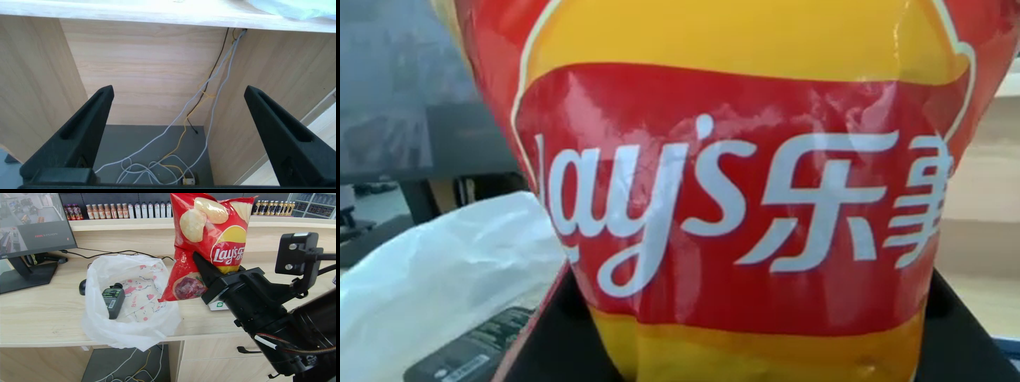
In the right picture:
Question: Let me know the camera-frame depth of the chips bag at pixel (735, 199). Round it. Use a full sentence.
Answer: The camera sees the chips bag at pixel (735, 199) at a depth of 6cm.

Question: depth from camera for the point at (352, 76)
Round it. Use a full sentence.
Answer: The estimated depth of the point at (352, 76) from the camera is 67cm.

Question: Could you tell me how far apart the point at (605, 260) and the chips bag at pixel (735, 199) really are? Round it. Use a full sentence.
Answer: As the crow flies, the point at (605, 260) to the chips bag at pixel (735, 199) is 2cm.

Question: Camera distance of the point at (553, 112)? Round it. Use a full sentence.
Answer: The point at (553, 112) appears at a camera distance of 6cm.

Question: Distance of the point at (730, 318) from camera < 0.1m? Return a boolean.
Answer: true

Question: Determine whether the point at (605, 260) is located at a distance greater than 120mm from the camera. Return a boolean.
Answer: false

